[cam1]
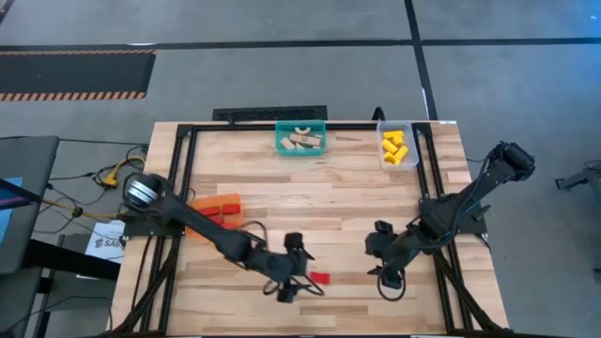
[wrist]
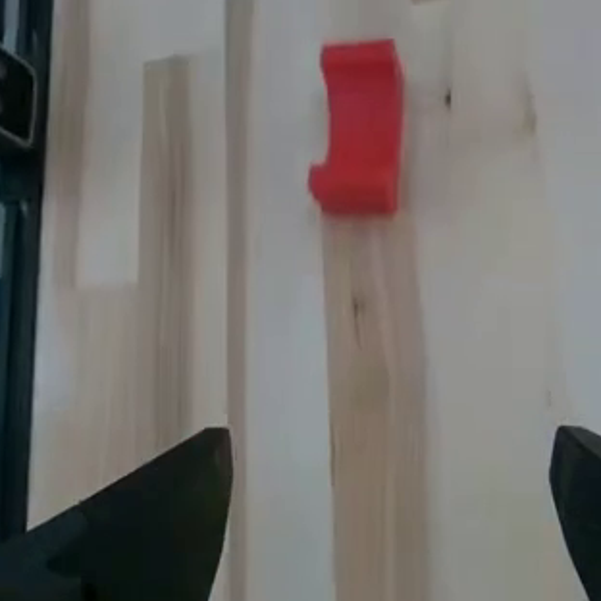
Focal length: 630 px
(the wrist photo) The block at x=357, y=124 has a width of 3.0 centimetres.
